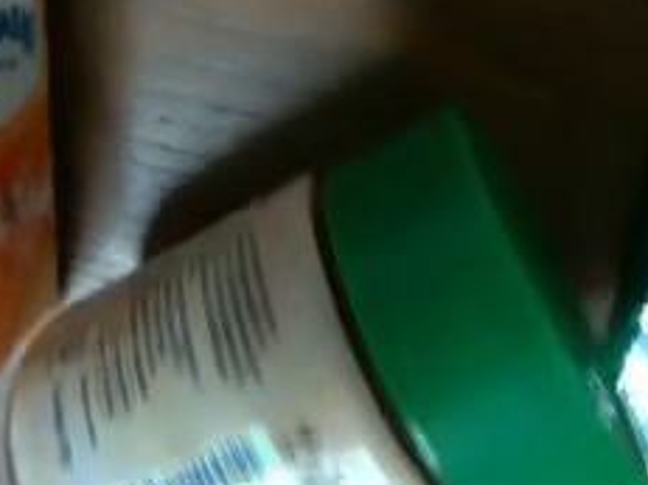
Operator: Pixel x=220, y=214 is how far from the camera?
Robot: 17.8 centimeters
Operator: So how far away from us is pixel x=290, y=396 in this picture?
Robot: 11.5 centimeters
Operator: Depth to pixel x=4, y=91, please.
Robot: 14.7 centimeters
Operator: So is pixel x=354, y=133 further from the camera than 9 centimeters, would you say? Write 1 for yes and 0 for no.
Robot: 1
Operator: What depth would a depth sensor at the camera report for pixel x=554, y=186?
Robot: 16.6 centimeters
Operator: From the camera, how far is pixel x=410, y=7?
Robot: 16.0 centimeters
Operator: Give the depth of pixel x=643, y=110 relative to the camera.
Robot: 16.0 centimeters
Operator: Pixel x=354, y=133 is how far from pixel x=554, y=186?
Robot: 3.8 centimeters
